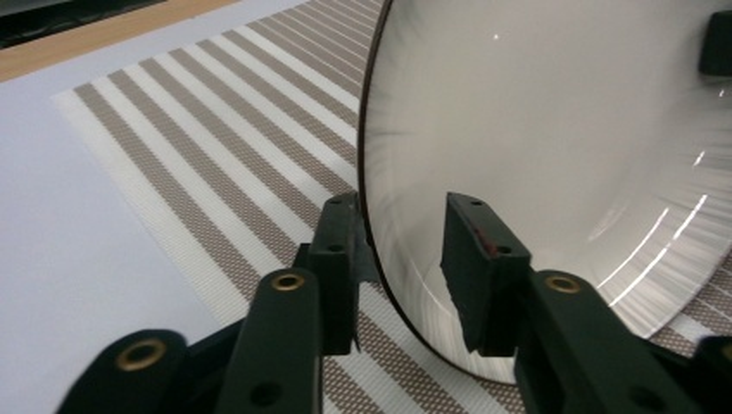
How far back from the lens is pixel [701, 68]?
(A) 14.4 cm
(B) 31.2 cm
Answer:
(A) 14.4 cm
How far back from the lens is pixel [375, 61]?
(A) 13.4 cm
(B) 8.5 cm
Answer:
(B) 8.5 cm
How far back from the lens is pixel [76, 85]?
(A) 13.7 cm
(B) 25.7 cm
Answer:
(B) 25.7 cm
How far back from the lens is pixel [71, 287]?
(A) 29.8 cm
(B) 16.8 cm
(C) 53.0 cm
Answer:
(B) 16.8 cm
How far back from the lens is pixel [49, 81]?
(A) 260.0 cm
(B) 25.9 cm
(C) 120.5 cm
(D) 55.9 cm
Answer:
(B) 25.9 cm
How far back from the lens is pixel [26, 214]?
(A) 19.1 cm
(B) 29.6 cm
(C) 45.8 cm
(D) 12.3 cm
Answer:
(A) 19.1 cm
